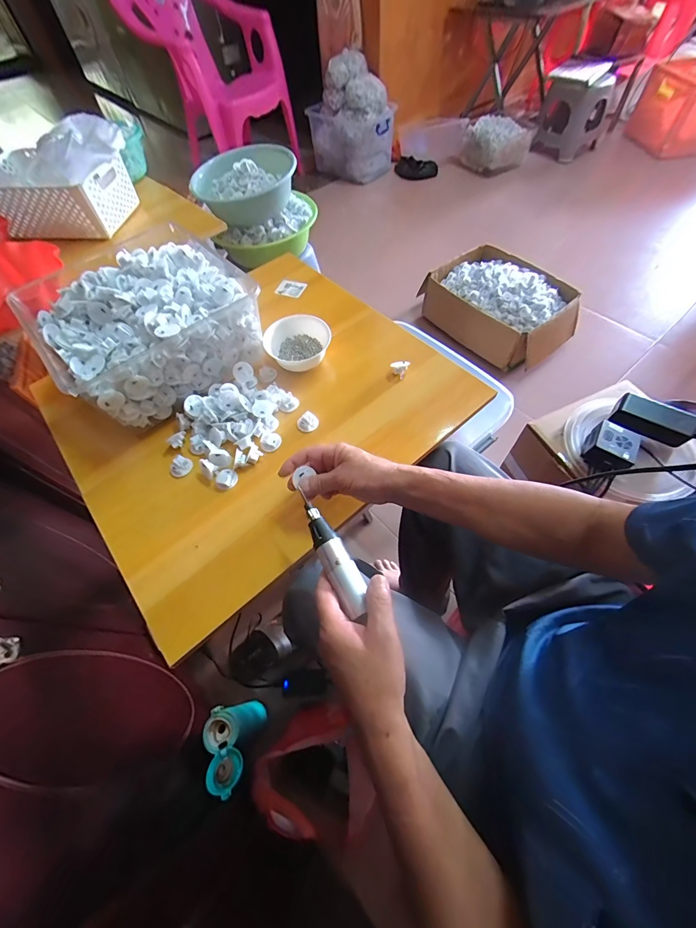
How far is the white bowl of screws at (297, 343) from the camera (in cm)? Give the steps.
Edges: (262, 339), (331, 339)
Actual span: about 12.5 cm
Span in pixels = 331 - 262 = 69 px
Focal length: about 360 px
Depth = focal length * actual span / span in pixels = 360 * 12.5 / 69 = 65.2 cm
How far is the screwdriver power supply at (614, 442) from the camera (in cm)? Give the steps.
Edges: (586, 438), (635, 461)
Actual span: about 10.5 cm
Span in pixels = sqrt((635 - 586)^2 + (461 - 438)^2) = 54 px
Depth = focal length * actual span / span in pixels = 360 * 10.5 / 54 = 70.0 cm
